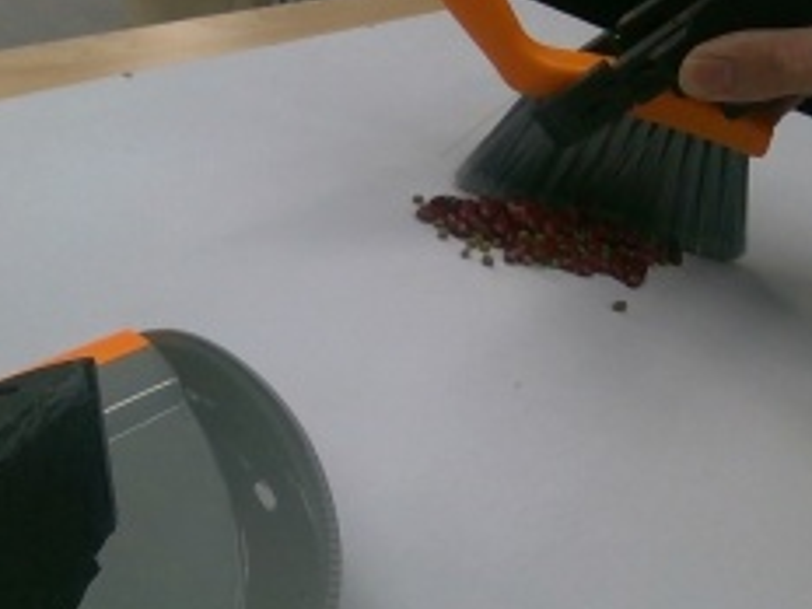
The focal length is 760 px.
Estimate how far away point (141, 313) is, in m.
0.270
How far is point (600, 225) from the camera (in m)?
0.370
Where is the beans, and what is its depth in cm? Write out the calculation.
Pixel: (537, 232)
Opposite edges: (415, 216), (677, 261)
Size in the image = √((677 - 415)² + (261 - 216)²) = 266 px
True size ≈ 12.8 cm
Depth = focal length × true size / size in the image = 760 × 12.8 / 266 = 36.6 cm
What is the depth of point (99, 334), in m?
0.258
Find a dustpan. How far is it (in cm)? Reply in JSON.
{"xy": [187, 530], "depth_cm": 20.7}
